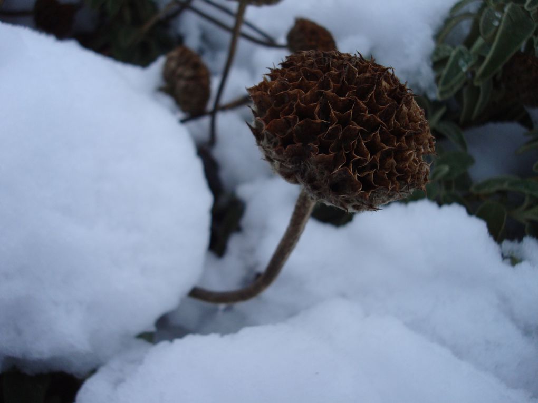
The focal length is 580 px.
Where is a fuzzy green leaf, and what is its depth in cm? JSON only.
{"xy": [507, 40], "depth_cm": 16.0}
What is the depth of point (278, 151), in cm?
13.0
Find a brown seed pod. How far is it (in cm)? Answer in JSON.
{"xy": [342, 129], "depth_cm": 12.6}
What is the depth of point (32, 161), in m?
0.142
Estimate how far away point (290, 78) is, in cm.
13.2
